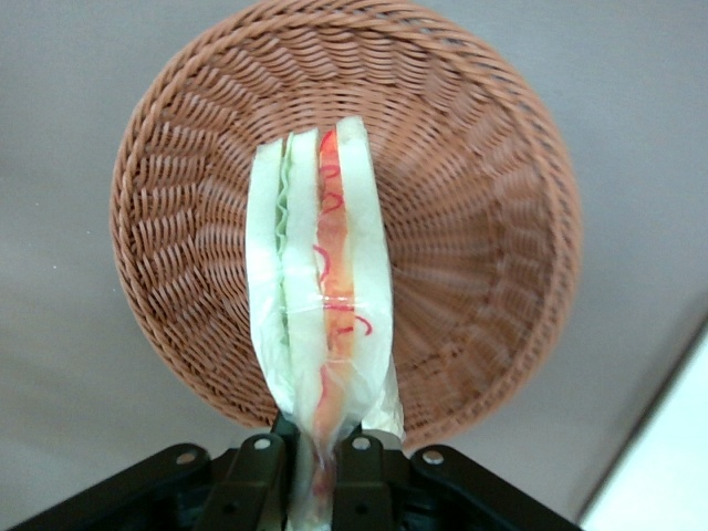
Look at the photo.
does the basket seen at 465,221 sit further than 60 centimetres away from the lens no
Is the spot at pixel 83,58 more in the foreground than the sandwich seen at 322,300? no
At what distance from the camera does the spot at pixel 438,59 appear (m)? Roughly 0.225 metres.
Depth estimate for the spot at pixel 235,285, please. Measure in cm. The depth is 32.6 centimetres.
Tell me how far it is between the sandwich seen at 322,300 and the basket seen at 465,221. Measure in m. Just about 0.177 metres.
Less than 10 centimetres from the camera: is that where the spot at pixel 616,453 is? no
